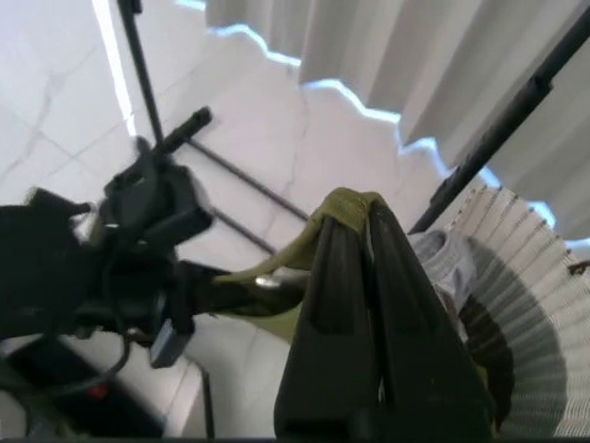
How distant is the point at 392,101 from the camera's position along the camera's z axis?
132.7 centimetres

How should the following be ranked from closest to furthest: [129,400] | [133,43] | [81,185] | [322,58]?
[129,400], [133,43], [81,185], [322,58]

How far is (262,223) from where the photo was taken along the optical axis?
44.87 inches

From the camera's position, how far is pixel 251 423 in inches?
35.62

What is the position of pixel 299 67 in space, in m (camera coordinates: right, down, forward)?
(0.015, -0.557, 1.435)

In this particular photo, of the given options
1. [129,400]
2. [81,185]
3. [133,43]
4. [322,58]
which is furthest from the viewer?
[322,58]

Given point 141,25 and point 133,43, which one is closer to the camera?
point 133,43

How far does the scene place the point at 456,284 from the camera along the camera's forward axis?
1.817 feet

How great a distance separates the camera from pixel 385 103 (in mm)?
1350

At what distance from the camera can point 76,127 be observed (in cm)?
120.5

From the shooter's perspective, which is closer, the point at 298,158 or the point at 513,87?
the point at 513,87

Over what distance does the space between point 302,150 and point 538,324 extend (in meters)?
0.823

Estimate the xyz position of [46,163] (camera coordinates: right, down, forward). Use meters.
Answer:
(-0.684, -0.161, 1.135)

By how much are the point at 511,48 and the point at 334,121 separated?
22.88 inches

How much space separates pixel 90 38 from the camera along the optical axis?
1.371m

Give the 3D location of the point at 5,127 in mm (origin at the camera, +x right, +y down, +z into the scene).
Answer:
(-814, -265, 1166)

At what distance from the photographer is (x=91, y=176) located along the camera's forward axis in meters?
1.137

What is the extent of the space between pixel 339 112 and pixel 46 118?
90.3cm

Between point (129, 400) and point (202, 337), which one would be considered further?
point (202, 337)

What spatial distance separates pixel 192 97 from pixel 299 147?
0.386 m

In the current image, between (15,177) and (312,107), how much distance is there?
893 mm

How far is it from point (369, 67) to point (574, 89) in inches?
23.39

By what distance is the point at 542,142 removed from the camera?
109.4 centimetres
